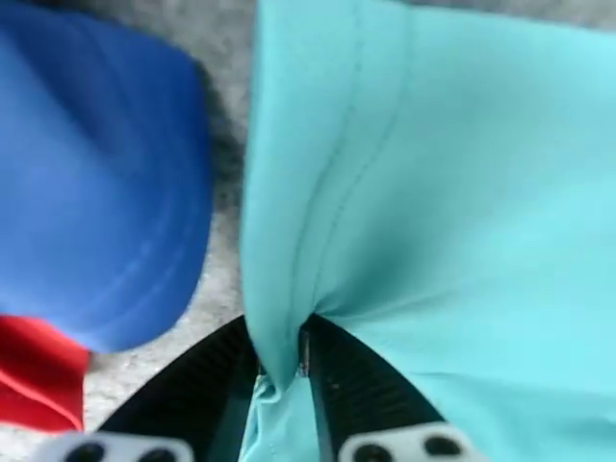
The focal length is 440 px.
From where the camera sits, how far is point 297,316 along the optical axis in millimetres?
116

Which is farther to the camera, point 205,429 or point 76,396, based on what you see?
point 76,396

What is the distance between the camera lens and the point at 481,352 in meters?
0.128

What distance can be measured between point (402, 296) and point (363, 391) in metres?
0.035

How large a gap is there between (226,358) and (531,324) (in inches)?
3.23

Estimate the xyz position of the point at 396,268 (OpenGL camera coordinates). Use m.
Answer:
(0.025, -0.010, -0.109)

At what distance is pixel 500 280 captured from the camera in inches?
4.34

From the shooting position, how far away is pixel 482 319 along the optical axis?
120 millimetres

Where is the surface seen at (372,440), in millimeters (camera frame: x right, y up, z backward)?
(12, -36, -73)

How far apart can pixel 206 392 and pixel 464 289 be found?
6.9 cm

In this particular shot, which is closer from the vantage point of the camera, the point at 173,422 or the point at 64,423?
the point at 173,422

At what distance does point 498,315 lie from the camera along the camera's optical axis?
0.389 feet

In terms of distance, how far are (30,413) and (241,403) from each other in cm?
6.1

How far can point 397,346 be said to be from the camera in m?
0.127

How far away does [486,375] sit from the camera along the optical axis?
13.4 centimetres

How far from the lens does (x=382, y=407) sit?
85mm

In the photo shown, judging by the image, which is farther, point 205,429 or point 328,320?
point 328,320

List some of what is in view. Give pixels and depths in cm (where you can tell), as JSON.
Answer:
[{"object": "red shirt", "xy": [34, 370], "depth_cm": 11.1}, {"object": "blue shirt", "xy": [97, 173]}]
